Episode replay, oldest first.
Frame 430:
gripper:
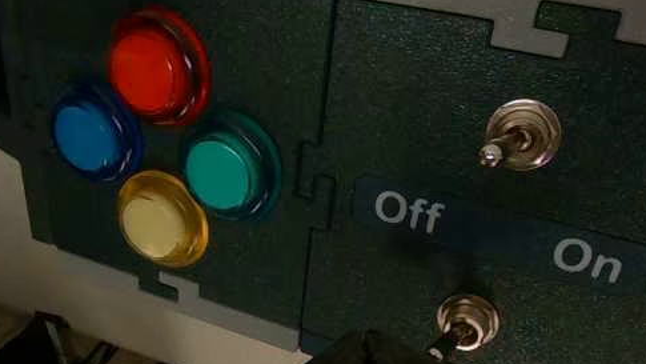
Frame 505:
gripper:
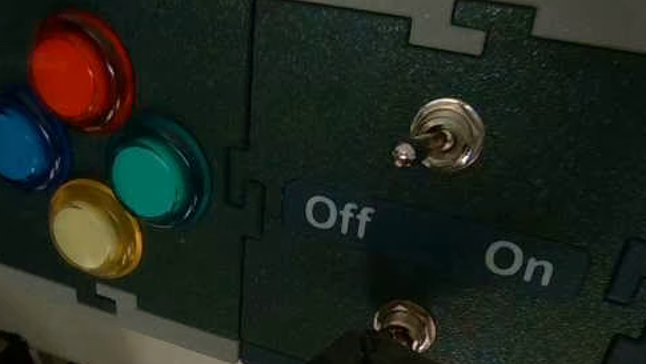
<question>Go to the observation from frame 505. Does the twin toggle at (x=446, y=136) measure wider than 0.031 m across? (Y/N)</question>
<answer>N</answer>
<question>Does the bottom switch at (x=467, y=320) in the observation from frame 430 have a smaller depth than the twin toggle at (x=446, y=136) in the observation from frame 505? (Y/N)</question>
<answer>N</answer>
